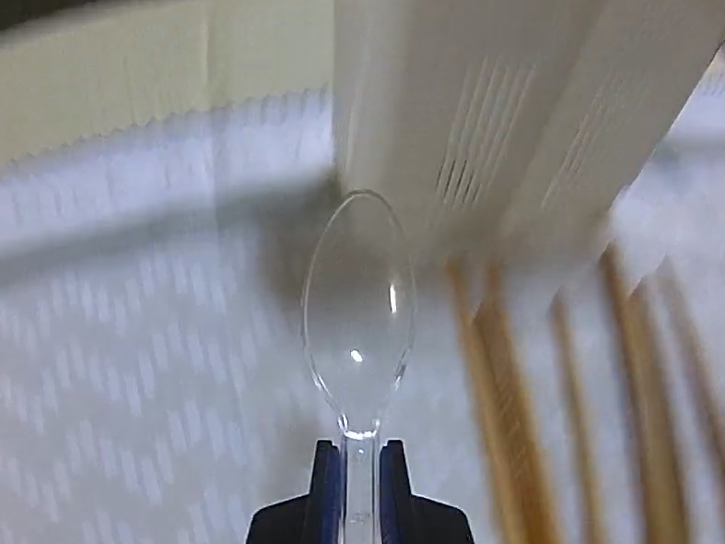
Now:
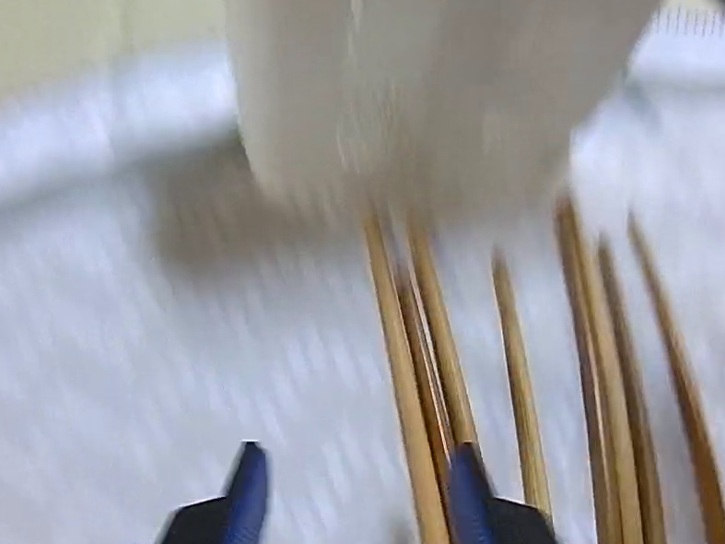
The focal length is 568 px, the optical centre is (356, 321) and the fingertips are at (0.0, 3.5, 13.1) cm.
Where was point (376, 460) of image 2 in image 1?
[463, 473]
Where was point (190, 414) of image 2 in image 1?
[303, 429]
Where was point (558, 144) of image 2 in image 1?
[606, 201]
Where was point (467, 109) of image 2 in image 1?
[536, 172]
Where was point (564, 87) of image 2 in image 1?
[615, 152]
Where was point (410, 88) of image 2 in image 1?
[496, 155]
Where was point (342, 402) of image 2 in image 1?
[433, 422]
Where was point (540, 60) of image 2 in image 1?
[598, 130]
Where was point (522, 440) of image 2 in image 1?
[581, 456]
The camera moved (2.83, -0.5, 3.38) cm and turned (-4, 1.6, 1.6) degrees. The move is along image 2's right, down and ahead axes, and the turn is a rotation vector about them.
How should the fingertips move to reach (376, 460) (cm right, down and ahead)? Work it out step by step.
In image 1: (463, 473)
Lens distortion: small
With the camera's turn undone = (463, 473) rotated by (4, -1.6, -1.6) degrees = (449, 428)
Shift in x = 449 - 376 = 73 px
Pixels from centre = 449 - 356 = 93 px
Depth = (focal length * move right - pixels from centre * move ahead) / shift = (568 * 2.83 - 93 * 3.38) / 73 = (1607.44 - 314.34) / 73 = 1293.1 / 73 = 17.7 cm
Right of the camera = (x - centre x) * depth / focal length = (376 - 356) * 17.7 / 568 = 0.6 cm
Down from the camera = (y - centre y) * depth / focal length = (460 - 321) * 17.7 / 568 = 4.3 cm
Offset = (right, down, depth) - fingertips = (0.6, 4.3, 17.7) - (0.0, 3.5, 13.1) = (0.6, 0.8, 4.6) cm
Between the fingers? no
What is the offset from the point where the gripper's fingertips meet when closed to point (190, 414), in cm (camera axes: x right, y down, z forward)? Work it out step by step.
In image 1: (303, 429)
Lens distortion: small
With the camera's turn undone = (303, 429) rotated by (4, -1.6, -1.6) degrees = (290, 390)
Shift in x = 290 - 190 = 100 px
Pixels from centre = 290 - 356 = -66 px
Depth = (focal length * move right - pixels from centre * move ahead) / shift = (568 * 2.83 - (-66) * 3.38) / 100 = (1607.44 - (-223.08)) / 100 = 1830.52 / 100 = 18.3 cm
Right of the camera ≈ -5.6 cm
Down from the camera ≈ 3.1 cm
Offset = (right, down, depth) - fingertips = (-5.6, 3.1, 18.3) - (0.0, 3.5, 13.1) = (-5.6, -0.4, 5.2) cm
Between the fingers? no
